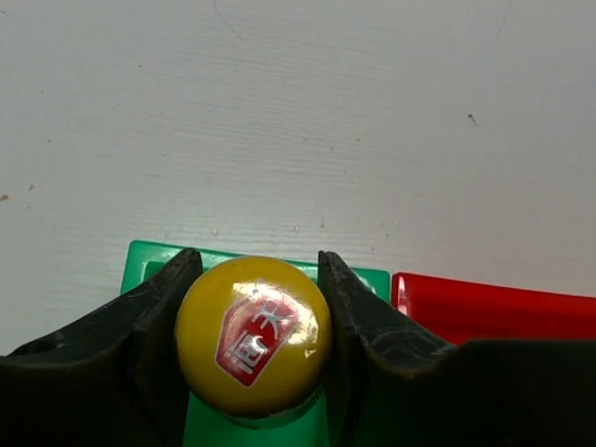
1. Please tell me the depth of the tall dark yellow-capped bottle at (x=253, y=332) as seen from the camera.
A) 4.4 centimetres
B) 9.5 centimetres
B)
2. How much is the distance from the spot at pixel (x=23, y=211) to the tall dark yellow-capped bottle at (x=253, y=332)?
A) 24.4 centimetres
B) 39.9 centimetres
A)
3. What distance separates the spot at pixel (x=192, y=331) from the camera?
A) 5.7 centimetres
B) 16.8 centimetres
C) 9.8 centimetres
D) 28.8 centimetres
C)
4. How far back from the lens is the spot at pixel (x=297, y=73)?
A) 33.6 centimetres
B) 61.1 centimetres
A)
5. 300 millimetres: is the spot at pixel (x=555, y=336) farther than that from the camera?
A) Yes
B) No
B)
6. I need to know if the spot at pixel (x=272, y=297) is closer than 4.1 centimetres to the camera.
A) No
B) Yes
A)
